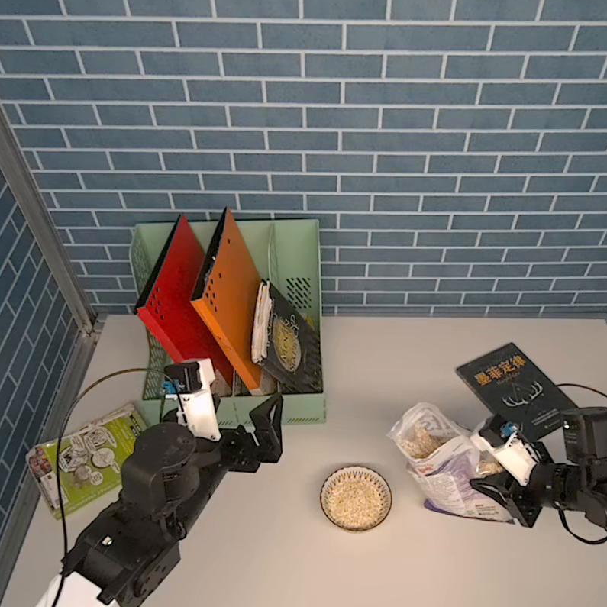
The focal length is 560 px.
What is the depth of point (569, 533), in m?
0.724
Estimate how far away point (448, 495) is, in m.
0.825
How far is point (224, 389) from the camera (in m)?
1.026
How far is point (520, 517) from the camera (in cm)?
73.2
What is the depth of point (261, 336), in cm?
91.9
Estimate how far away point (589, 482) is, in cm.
63.8
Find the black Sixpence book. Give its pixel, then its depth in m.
(294, 360), 1.013 m
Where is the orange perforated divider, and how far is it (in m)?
(229, 274), 0.902 m
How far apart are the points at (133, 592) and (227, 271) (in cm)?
52.2
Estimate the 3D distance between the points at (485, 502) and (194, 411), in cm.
44.5
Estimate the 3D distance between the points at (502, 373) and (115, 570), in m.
0.832
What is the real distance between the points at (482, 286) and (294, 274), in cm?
41.1
